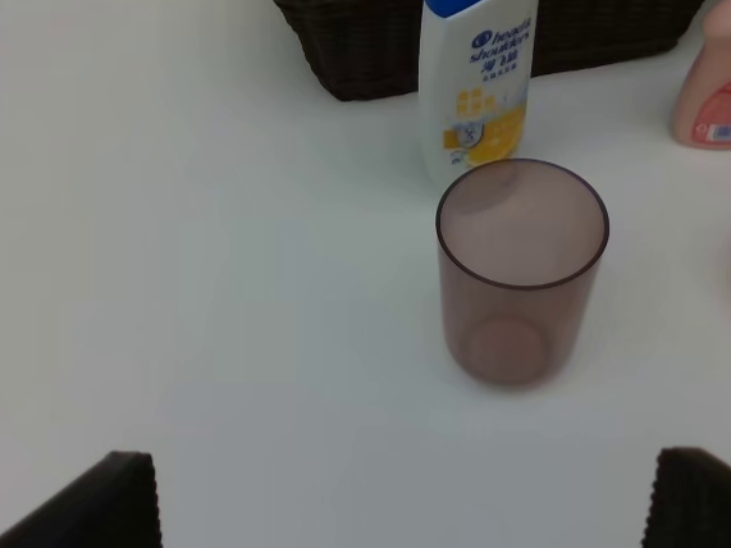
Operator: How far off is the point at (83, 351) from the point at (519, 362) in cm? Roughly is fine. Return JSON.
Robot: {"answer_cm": 23}
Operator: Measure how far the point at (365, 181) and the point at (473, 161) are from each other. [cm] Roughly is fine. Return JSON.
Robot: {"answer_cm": 8}
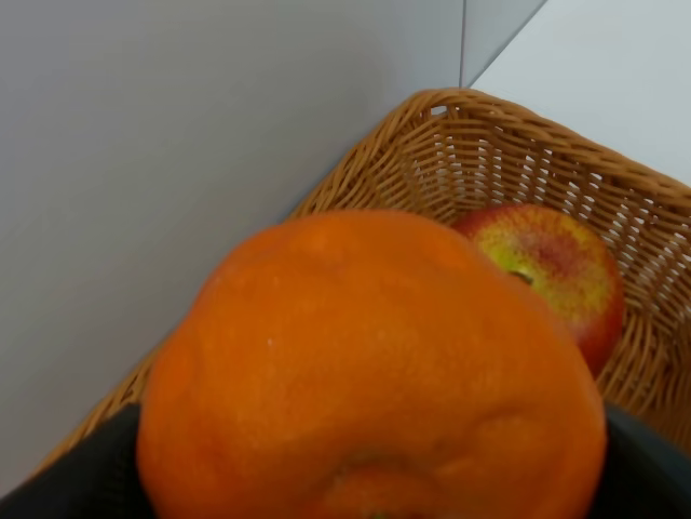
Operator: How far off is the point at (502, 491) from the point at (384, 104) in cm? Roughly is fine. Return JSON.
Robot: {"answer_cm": 26}
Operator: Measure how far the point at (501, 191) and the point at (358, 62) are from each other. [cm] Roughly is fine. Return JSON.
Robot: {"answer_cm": 9}
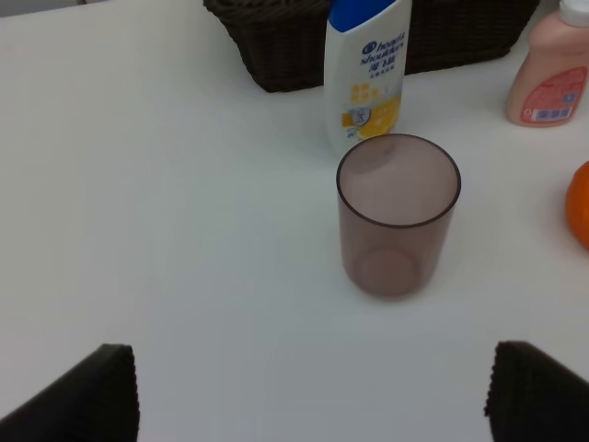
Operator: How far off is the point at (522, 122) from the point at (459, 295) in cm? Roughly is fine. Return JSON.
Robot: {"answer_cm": 18}
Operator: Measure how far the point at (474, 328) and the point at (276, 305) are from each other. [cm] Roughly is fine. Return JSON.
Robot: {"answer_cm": 13}
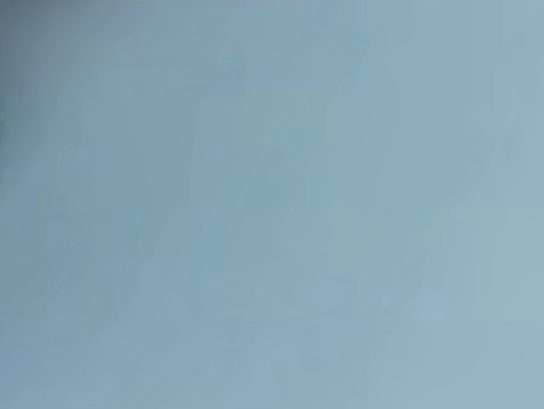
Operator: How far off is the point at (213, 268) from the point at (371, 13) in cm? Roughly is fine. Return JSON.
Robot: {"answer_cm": 11}
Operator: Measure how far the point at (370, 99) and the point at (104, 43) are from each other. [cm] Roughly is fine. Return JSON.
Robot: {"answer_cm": 10}
